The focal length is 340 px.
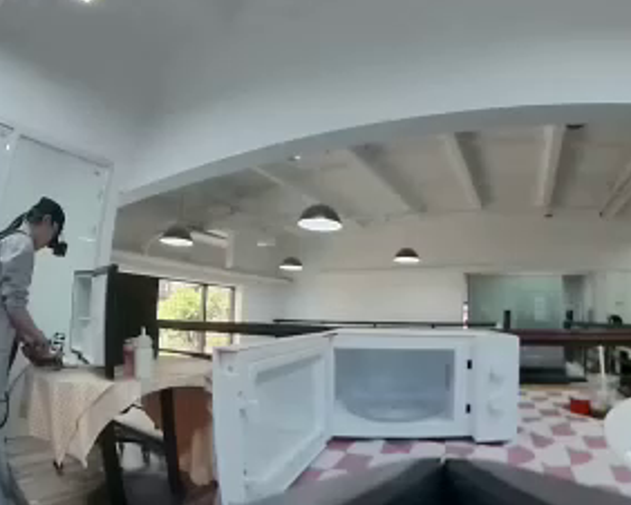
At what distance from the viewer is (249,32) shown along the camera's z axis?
2684mm

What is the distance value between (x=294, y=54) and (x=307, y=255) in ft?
11.677

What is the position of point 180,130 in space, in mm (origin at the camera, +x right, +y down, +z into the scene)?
(-1163, -1017, 2915)

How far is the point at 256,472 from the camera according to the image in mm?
435

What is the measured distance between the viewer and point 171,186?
3.073 meters

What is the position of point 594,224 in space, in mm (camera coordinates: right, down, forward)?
(4040, -542, 3911)

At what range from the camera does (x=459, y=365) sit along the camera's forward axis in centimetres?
67.5

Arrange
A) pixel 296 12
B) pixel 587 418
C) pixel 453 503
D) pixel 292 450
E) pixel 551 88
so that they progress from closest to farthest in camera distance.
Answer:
pixel 453 503 < pixel 292 450 < pixel 587 418 < pixel 551 88 < pixel 296 12

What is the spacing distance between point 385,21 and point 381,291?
3766 mm

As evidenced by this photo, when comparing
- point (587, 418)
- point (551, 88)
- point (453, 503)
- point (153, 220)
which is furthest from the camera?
point (153, 220)

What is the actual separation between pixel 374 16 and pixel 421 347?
2.220m

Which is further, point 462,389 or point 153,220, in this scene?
point 153,220

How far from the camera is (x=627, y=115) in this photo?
1208 millimetres

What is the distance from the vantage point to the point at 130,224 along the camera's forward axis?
4968mm

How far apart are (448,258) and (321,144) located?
10.882 ft

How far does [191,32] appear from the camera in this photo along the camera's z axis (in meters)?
2.979

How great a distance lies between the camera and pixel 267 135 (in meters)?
2.323

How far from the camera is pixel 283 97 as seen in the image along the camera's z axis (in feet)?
7.593

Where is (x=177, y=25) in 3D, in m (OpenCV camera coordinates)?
(-1.320, -1.992, 2.872)

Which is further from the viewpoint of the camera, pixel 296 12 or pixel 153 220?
pixel 153 220

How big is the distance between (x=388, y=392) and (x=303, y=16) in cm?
263.3

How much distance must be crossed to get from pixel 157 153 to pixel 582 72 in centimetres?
320.1

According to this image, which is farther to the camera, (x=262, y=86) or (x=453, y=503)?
(x=262, y=86)
